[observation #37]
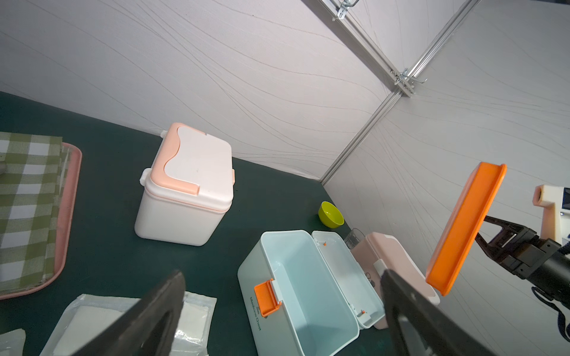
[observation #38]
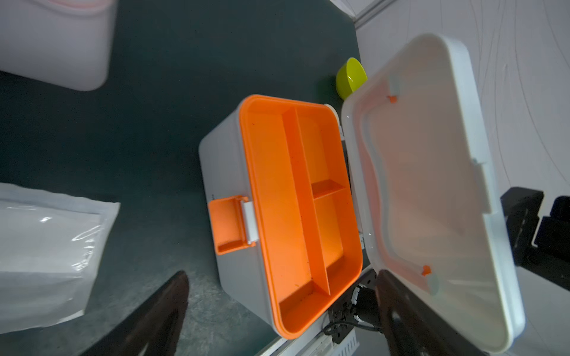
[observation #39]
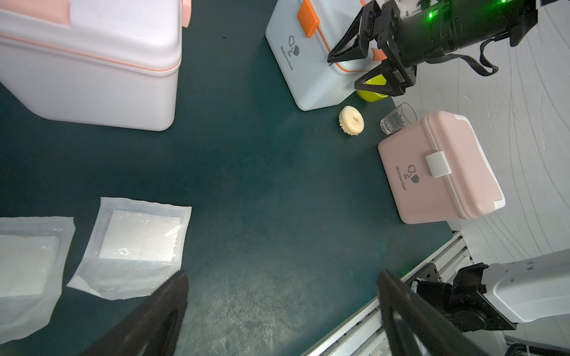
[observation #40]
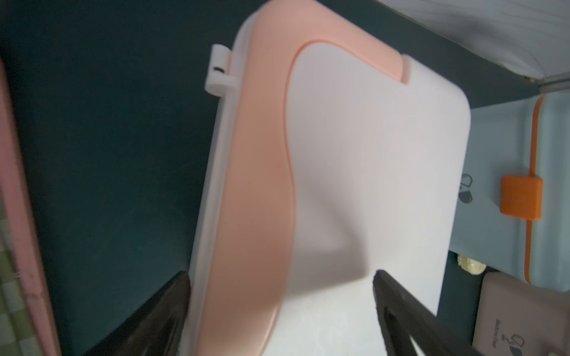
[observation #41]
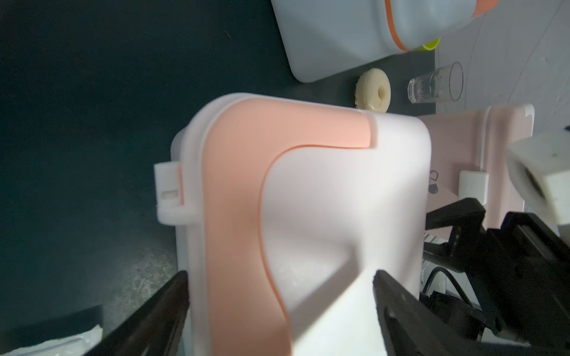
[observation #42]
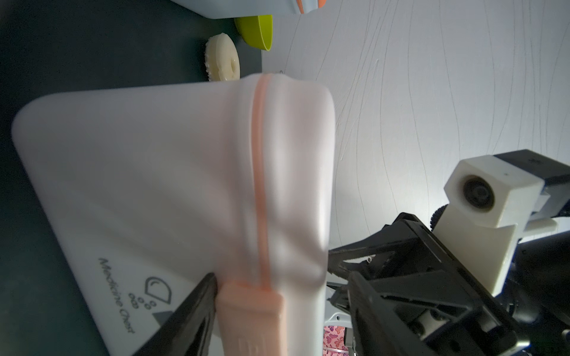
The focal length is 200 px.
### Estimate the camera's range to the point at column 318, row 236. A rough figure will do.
The camera is 8 cm from the point at column 318, row 236.

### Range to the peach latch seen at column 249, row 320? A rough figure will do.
I'd say 8 cm.

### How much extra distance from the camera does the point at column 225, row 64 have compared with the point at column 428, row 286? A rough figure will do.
It's 13 cm farther away.

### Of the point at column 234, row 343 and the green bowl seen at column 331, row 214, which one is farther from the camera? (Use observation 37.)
The green bowl seen at column 331, row 214 is farther.

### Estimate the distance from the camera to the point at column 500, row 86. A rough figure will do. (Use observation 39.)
I'd say 49 cm.

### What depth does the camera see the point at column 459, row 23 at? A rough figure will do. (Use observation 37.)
Approximately 77 cm.

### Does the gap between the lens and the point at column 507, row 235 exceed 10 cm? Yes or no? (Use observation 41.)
Yes

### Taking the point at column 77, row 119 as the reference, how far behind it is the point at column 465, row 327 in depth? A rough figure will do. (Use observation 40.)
27 cm more distance.

